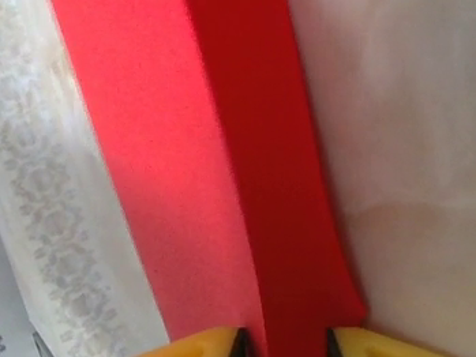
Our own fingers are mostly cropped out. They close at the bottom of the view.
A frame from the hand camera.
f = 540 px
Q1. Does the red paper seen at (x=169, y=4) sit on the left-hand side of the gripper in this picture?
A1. Yes

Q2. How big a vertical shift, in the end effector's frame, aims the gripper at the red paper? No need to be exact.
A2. 6 centimeters up

